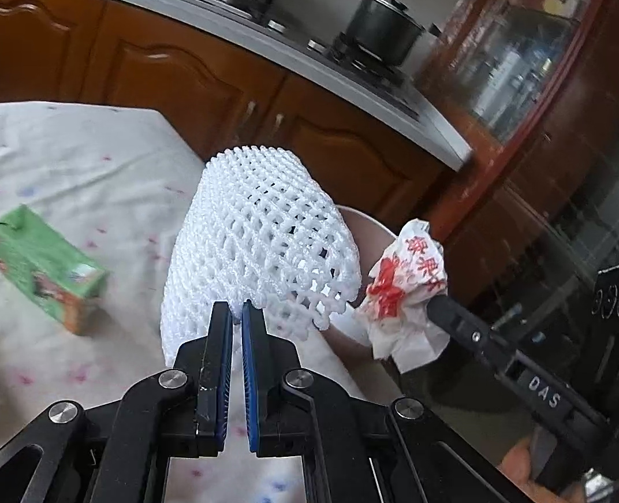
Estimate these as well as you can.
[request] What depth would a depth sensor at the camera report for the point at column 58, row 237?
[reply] Approximately 18.8 cm.
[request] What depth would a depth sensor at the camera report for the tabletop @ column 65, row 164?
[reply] Approximately 28.0 cm.
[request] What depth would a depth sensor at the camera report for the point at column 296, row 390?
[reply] Approximately 7.9 cm.
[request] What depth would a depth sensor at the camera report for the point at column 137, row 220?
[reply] Approximately 29.3 cm.
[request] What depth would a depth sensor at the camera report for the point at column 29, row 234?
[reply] Approximately 17.4 cm.
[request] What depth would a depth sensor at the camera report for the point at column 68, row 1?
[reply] Approximately 52.2 cm.
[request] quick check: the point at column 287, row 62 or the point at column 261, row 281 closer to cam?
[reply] The point at column 261, row 281.
